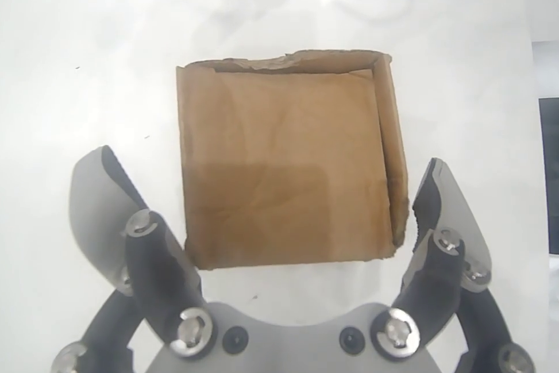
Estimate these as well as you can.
Question: What would you say the width of the carton is, in centimeters? Digits only.
Answer: 8.6

Question: What's the depth to the carton, in centimeters? Digits only.
Answer: 10.8

